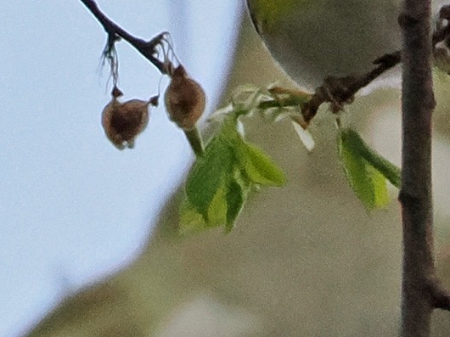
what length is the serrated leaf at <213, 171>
0.019 m
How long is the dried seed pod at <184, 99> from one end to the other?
0.012 m
